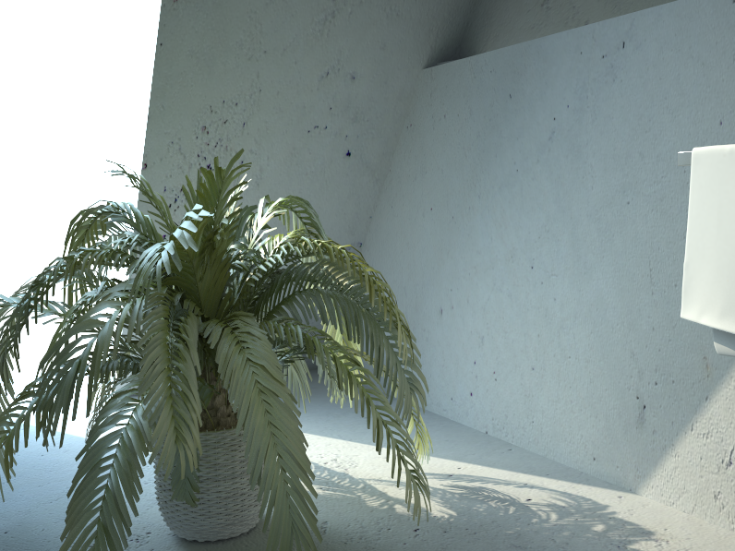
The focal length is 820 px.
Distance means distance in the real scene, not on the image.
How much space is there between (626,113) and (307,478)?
1.21m

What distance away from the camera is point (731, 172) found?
5.15 ft

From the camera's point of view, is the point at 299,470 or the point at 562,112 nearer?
the point at 299,470

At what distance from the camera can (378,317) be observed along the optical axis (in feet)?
6.13

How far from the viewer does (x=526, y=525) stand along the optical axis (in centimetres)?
194

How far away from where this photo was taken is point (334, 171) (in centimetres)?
302

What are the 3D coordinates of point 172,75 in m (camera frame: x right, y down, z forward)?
(-0.59, -0.61, 2.50)

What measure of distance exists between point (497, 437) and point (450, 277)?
22.0 inches

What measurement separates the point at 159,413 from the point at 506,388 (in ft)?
4.56

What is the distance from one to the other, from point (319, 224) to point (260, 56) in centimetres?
78

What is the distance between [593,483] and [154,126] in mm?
1689

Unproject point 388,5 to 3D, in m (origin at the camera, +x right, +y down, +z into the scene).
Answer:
(0.07, -0.87, 2.64)

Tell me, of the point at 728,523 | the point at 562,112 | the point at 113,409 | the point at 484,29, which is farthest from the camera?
the point at 484,29

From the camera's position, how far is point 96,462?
1.40 metres

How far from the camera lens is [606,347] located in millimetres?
2183

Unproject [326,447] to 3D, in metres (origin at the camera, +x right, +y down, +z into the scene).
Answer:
(-0.13, 0.54, 2.60)

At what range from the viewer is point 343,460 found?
8.10ft

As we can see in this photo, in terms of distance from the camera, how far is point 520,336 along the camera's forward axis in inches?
98.5

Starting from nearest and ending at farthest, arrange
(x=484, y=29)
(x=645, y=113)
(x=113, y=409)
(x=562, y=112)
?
(x=113, y=409) → (x=645, y=113) → (x=562, y=112) → (x=484, y=29)

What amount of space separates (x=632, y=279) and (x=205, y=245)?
1.08 metres

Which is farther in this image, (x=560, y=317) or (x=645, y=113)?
(x=560, y=317)

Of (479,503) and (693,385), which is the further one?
(479,503)

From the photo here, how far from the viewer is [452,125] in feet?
8.96
